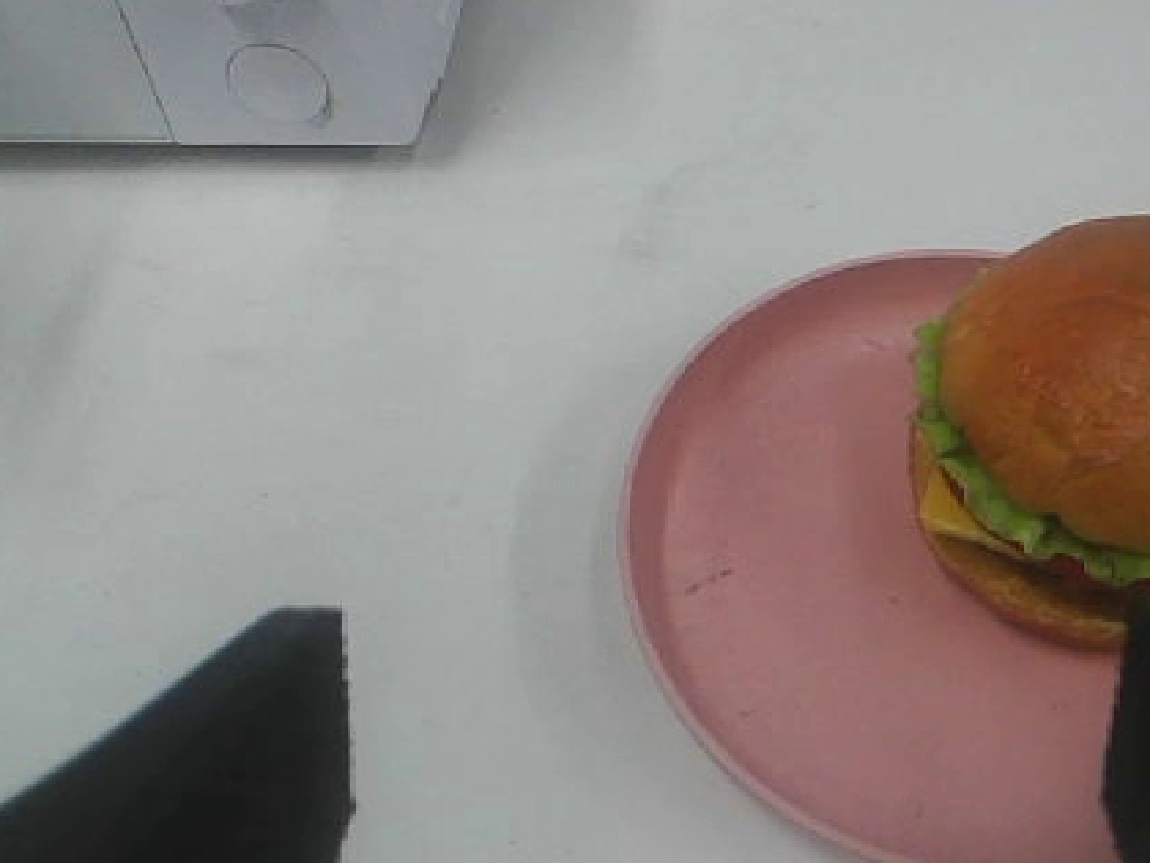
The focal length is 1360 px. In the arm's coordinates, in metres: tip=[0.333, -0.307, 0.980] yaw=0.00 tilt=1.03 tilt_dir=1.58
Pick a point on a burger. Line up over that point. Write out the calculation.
Burger: at (1143, 415)
Where the gripper would land: below the image
Offset right in the image ≈ 0.100 m
Offset up in the image ≈ 0.138 m
Image right, in the arm's axes = (cos(yaw), sin(yaw)) = (cos(0.00), sin(0.00)) = (1.000, 0.000)
Image up, in the arm's axes = (-sin(yaw), cos(yaw)) = (0.000, 1.000)
Move = offset right × image right + offset up × image up = 0.100 × (1.000, 0.000) + 0.138 × (0.000, 1.000) = (0.100, 0.138) m
Goal = tip + move = (0.333, -0.307) + (0.100, 0.138) = (0.433, -0.169) m
Length of the move = √(0.100² + 0.138²) = 0.170 m
Lined up already (within 0.02 m)? 0.170 ≥ 0.02, so no
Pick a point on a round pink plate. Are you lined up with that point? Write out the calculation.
Round pink plate: at (784, 598)
Where the gripper would land: below the image
Offset right in the image ≈ 0.018 m
Offset up in the image ≈ 0.140 m
Image right, in the arm's axes = (cos(yaw), sin(yaw)) = (cos(0.00), sin(0.00)) = (1.000, 0.000)
Image up, in the arm's axes = (-sin(yaw), cos(yaw)) = (0.000, 1.000)
Move = offset right × image right + offset up × image up = 0.018 × (1.000, 0.000) + 0.140 × (0.000, 1.000) = (0.018, 0.140) m
Goal = tip + move = (0.333, -0.307) + (0.018, 0.140) = (0.351, -0.167) m
Length of the move = √(0.018² + 0.140²) = 0.141 m
Lined up (within 0.02 m)? 0.141 ≥ 0.02, so no
